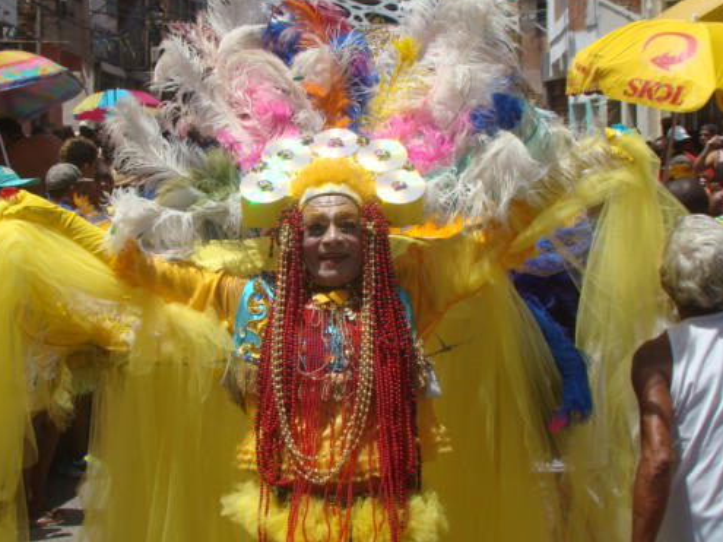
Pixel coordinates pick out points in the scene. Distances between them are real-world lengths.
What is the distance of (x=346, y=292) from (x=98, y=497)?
137 cm

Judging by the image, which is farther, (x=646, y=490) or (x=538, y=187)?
(x=538, y=187)

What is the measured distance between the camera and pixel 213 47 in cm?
387

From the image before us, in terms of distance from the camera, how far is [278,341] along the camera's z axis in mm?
3246

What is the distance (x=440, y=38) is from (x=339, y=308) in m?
1.17

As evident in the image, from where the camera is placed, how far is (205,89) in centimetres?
385

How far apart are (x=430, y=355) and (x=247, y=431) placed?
76 cm

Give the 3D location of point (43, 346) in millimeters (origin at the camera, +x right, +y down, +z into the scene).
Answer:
(-1147, 274, 3686)

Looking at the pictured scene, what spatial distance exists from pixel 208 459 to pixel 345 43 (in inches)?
66.1

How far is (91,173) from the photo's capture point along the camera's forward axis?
22.9 ft

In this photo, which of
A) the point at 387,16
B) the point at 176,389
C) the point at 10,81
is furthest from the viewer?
the point at 10,81

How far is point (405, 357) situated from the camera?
3.26m

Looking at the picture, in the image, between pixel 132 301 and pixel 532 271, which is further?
pixel 532 271

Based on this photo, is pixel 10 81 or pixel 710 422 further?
pixel 10 81

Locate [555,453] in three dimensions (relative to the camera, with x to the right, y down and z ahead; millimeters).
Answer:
(743, 698, 3991)

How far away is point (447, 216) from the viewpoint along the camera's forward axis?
11.8 ft

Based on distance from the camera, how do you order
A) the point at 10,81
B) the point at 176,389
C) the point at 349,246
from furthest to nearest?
the point at 10,81 > the point at 176,389 > the point at 349,246

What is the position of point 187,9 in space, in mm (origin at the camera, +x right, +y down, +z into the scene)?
(-5549, -8348, 32512)

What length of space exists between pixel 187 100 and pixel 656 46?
10.7ft

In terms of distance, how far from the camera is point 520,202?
340 centimetres

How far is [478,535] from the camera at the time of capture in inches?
158

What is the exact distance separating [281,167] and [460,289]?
0.74 m

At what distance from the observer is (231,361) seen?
340 cm
